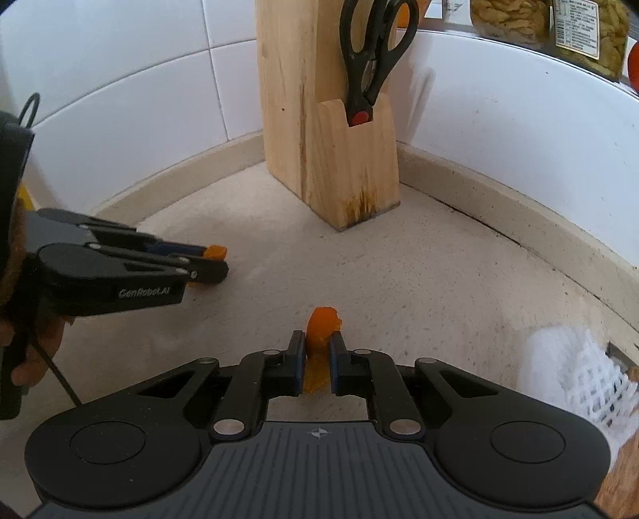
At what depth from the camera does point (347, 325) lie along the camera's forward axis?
0.187 meters

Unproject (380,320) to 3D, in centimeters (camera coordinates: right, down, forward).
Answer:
(3.9, 3.2, 18.7)

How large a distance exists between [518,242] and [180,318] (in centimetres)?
28.6

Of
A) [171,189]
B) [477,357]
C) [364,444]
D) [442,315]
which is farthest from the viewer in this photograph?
[171,189]

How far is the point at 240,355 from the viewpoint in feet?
0.579

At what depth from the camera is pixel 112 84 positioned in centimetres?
21.0

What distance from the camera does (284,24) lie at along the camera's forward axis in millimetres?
165

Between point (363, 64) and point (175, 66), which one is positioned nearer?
point (363, 64)

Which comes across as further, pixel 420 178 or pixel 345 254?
pixel 420 178

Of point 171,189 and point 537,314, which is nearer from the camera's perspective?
point 537,314

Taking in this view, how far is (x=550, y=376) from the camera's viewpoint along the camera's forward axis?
0.109 metres

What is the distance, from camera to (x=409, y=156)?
279 mm

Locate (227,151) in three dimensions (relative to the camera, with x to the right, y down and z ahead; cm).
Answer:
(-11.4, -14.8, 33.8)

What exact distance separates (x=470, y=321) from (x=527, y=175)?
138 millimetres

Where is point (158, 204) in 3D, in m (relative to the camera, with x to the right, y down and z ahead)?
(-0.190, -0.079, 0.312)

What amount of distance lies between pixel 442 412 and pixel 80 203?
1.231ft

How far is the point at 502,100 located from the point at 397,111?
0.118 metres

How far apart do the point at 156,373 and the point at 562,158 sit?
1.105 feet

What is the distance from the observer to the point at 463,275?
206mm

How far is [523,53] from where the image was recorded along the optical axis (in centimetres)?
14.0

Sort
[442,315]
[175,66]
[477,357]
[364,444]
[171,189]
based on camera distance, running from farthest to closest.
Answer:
[171,189], [175,66], [442,315], [477,357], [364,444]

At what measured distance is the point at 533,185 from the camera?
0.198m

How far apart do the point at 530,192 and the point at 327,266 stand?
0.618ft
